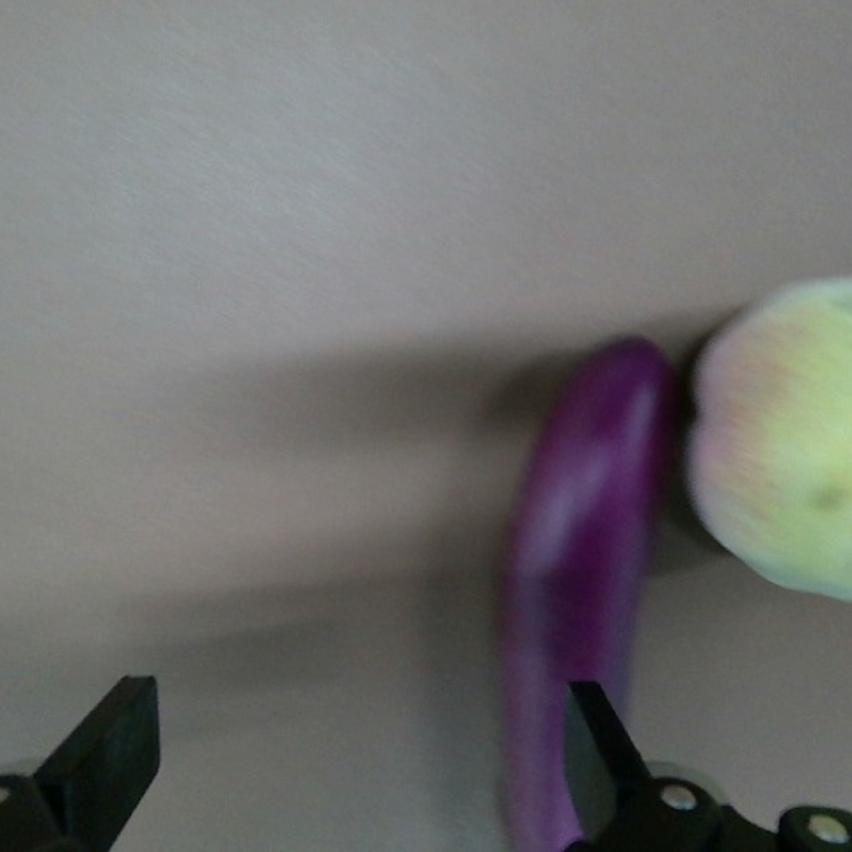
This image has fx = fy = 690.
The range from the camera to the eggplant @ 581,552 is 18 centimetres.
Before approaching the peach @ 836,437, the arm must first move 11 centimetres right and 6 centimetres up.
Measured in the wrist cam image, the eggplant @ 581,552's vertical distance from the end effector's aim line is 3 centimetres up.
Compared with the fingertips, the eggplant @ 581,552 sits off to the side by 6 centimetres right.
